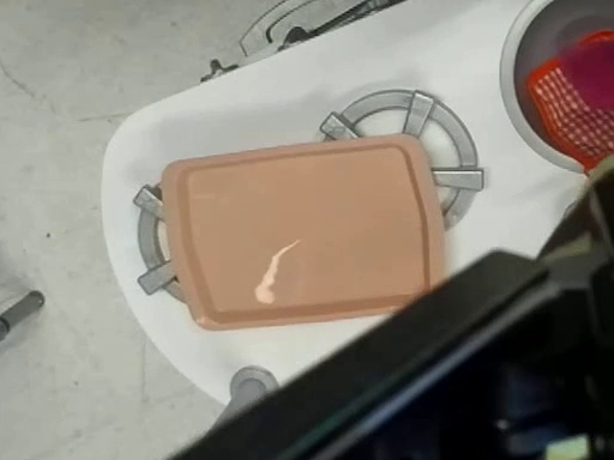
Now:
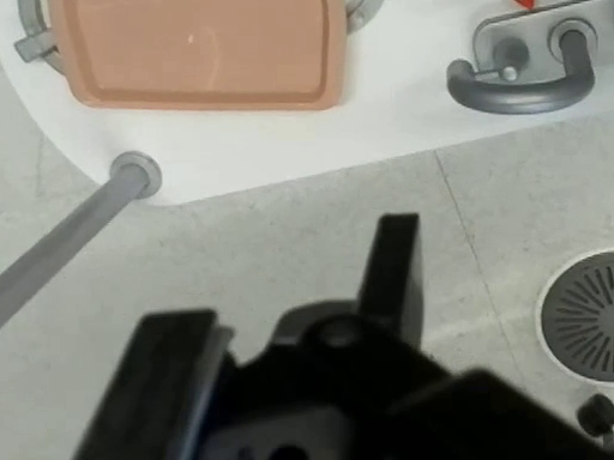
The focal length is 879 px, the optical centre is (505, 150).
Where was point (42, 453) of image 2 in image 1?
out of view
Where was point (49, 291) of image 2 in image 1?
out of view
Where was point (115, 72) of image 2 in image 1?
[231, 295]
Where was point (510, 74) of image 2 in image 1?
hidden
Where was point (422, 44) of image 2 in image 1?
[514, 234]
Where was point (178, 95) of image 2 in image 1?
[290, 308]
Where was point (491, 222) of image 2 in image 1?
hidden
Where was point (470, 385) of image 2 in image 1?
on the gripper
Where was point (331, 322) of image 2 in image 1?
on the gripper
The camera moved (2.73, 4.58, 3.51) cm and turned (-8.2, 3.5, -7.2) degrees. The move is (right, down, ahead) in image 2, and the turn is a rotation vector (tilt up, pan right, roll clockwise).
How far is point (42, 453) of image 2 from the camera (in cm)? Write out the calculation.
Match in image 1: out of view, so can't triangulate
Depth by eye ≈ 147.7 cm
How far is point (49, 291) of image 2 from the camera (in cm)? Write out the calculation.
Match in image 1: out of view, so can't triangulate
Depth by eye ≈ 135.6 cm
